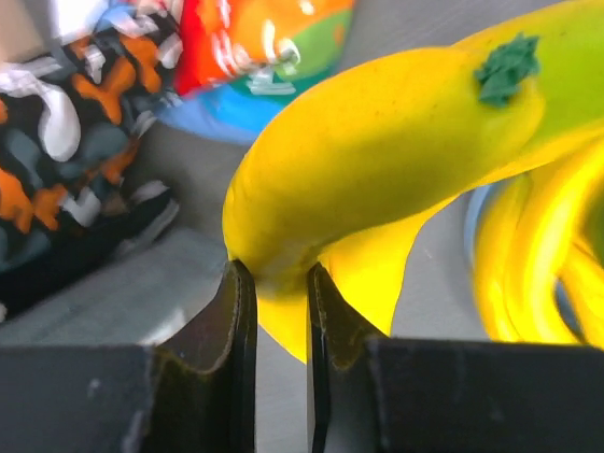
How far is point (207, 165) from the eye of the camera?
41.0cm

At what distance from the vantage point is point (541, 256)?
0.246m

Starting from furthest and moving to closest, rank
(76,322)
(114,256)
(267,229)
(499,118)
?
(114,256) → (76,322) → (267,229) → (499,118)

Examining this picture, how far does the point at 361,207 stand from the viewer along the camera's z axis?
100 mm

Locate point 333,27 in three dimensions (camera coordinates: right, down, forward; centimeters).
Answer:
(2.1, -13.5, 28.4)

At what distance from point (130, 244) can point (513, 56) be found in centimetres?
31.3

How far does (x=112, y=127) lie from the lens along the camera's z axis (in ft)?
0.942

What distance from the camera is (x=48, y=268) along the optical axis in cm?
27.8

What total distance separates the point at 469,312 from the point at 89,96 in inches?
12.80

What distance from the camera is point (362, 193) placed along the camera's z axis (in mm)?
97

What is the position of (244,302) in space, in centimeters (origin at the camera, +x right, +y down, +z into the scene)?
(-1.5, 1.9, 10.8)

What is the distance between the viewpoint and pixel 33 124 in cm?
22.8

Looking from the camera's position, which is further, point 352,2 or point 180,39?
point 180,39

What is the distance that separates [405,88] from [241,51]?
0.724 ft

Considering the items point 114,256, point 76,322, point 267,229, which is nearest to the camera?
point 267,229

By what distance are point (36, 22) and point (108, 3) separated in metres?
0.141

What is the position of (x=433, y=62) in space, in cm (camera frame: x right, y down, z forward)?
(2.7, -3.4, 8.7)

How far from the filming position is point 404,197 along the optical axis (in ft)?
0.318

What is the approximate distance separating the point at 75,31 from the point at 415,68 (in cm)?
40.1

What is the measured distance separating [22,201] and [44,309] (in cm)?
6.5

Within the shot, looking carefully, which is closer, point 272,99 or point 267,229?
point 267,229

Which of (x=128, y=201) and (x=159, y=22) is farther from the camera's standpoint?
(x=128, y=201)

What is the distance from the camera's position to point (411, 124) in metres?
0.087
